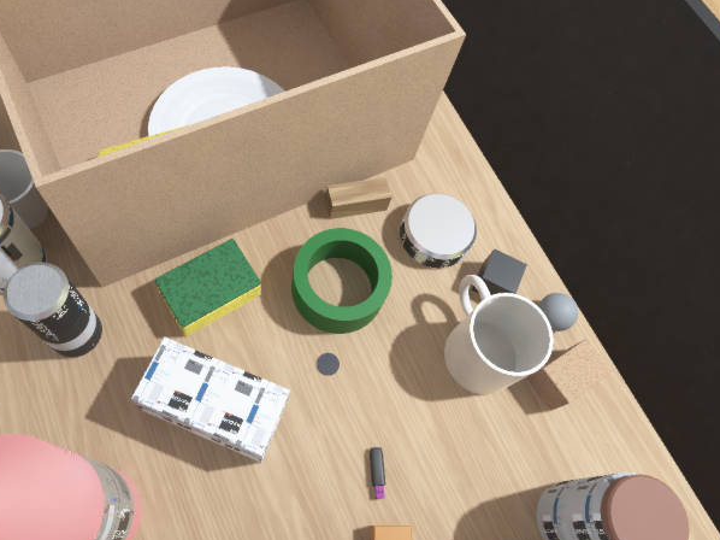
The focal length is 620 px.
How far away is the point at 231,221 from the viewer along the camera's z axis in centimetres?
67.5

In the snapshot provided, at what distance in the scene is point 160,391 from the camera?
56.2 centimetres

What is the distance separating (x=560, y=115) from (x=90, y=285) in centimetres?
73.8

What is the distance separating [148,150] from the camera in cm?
48.8

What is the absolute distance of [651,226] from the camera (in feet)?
2.952

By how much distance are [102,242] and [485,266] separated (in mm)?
406

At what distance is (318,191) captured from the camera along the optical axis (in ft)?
2.359

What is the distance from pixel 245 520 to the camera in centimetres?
59.7

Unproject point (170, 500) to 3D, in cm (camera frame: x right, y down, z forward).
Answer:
(-18.2, 22.0, 59.3)

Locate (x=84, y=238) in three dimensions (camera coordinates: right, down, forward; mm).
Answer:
(-253, -30, 555)

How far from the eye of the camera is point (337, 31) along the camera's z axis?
80.4cm

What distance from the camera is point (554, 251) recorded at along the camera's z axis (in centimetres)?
113.5
